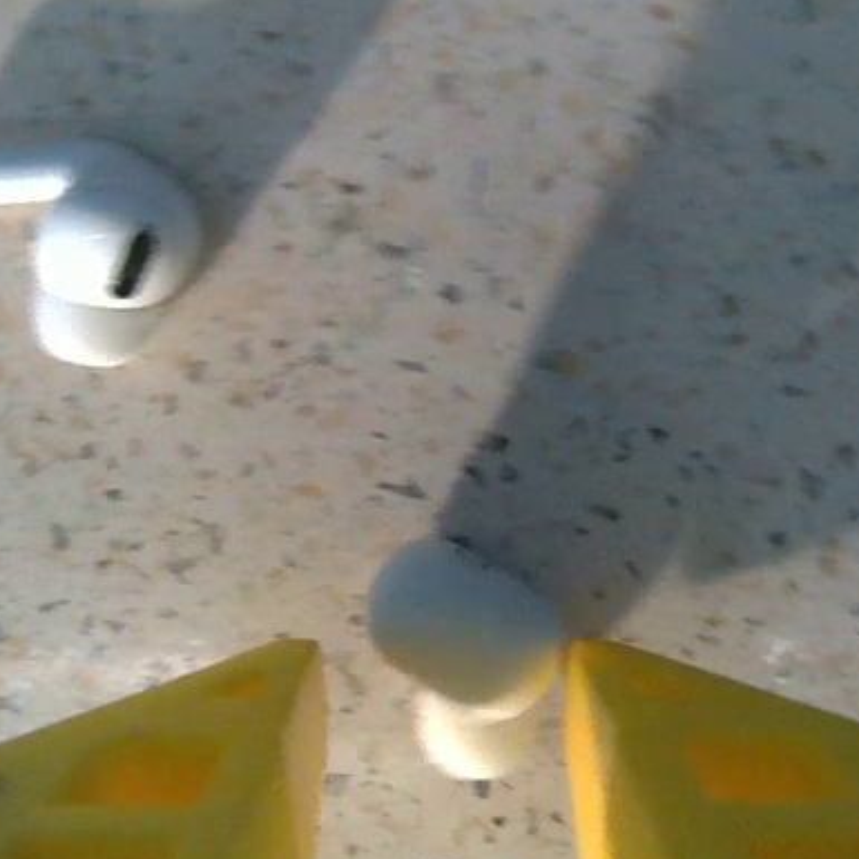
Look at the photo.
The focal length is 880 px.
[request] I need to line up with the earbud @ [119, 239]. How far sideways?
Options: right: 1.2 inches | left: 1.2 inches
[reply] left: 1.2 inches
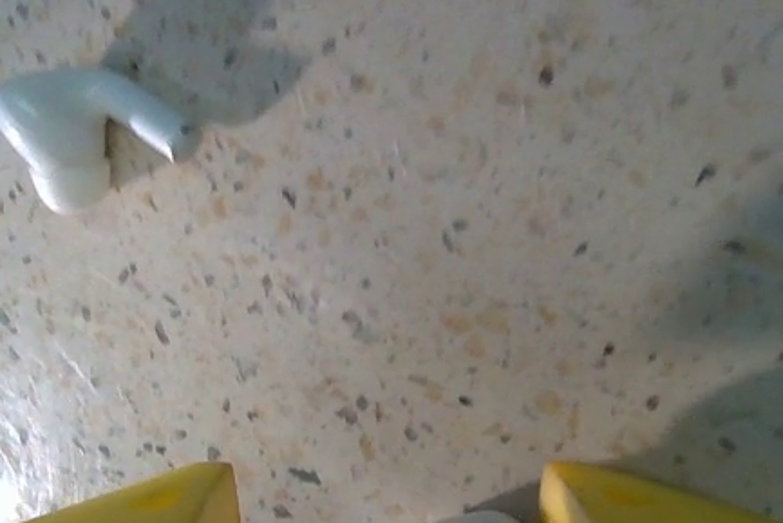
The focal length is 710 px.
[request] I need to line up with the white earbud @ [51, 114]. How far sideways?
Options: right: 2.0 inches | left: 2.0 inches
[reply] left: 2.0 inches
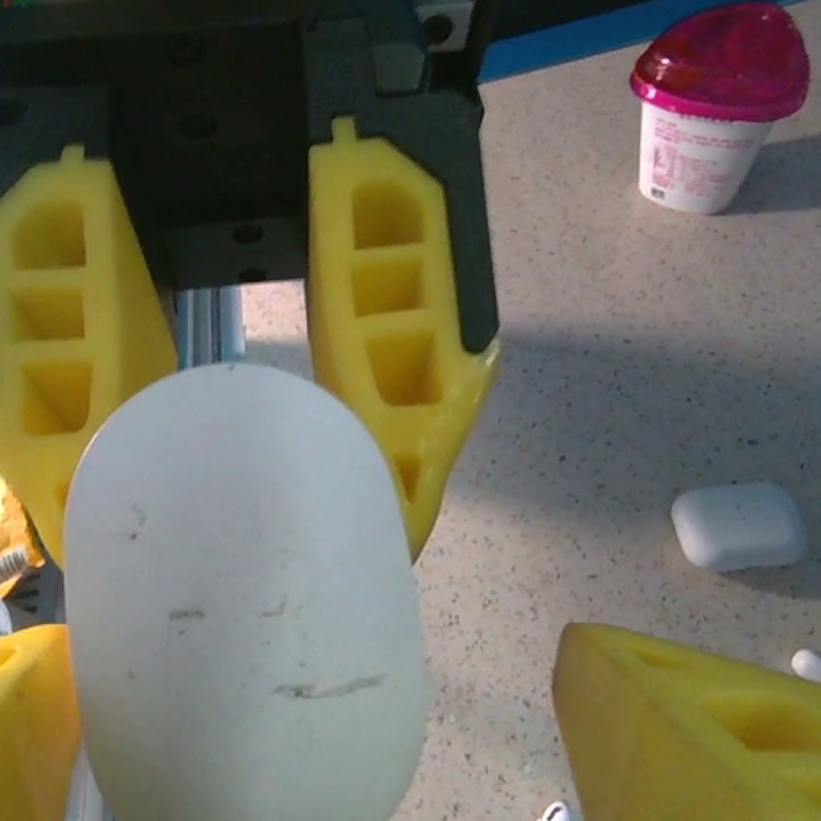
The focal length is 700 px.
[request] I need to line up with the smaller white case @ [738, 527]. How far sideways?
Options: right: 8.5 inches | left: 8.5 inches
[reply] right: 8.5 inches
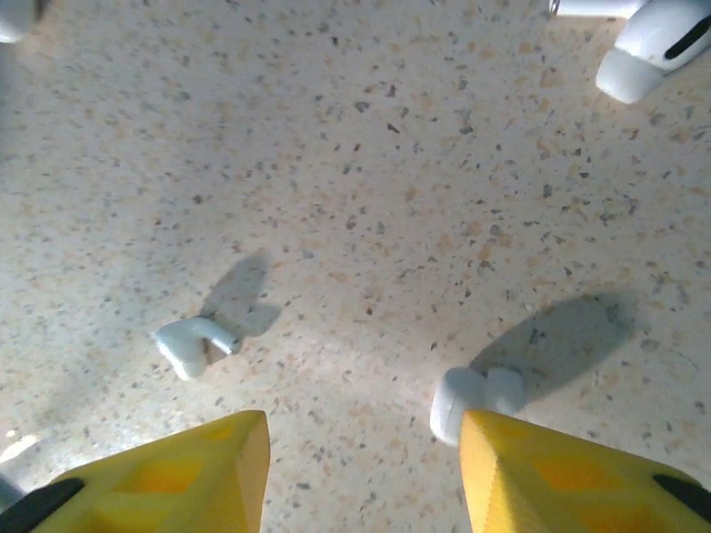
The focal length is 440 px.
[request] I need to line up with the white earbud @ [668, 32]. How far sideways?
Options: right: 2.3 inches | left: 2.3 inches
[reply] right: 2.3 inches
